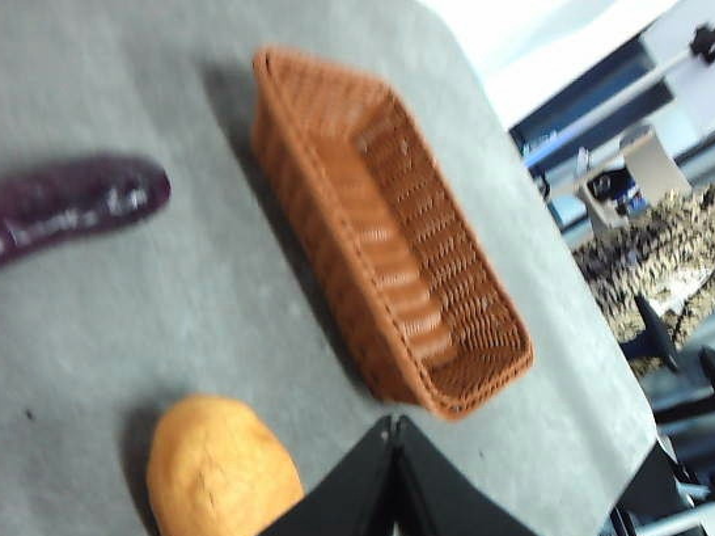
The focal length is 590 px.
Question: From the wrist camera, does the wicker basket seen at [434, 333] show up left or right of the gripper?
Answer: right

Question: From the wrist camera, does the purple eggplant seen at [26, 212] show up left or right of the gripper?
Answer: left

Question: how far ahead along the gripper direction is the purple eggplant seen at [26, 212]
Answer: around 14.6 cm

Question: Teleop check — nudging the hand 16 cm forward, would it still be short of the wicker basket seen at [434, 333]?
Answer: yes

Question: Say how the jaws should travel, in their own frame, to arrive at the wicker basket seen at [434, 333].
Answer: right 3.4 cm, down 11.8 cm, forward 34.8 cm

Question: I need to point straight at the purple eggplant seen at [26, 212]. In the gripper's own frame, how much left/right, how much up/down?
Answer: left 16.1 cm, up 2.2 cm

